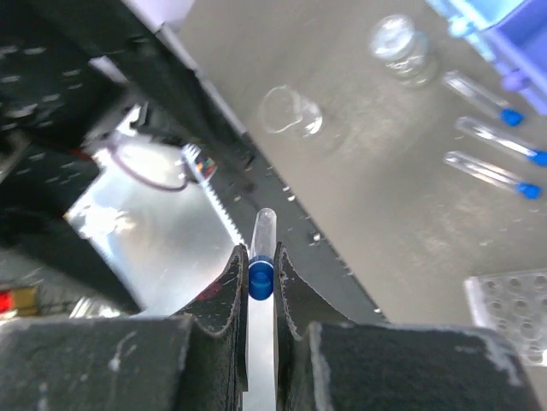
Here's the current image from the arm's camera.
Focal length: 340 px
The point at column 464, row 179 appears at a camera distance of 344 mm.
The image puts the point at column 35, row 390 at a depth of 30 mm.
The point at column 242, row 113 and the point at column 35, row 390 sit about 545 mm from each other.
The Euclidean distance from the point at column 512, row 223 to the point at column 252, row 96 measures 391 mm.
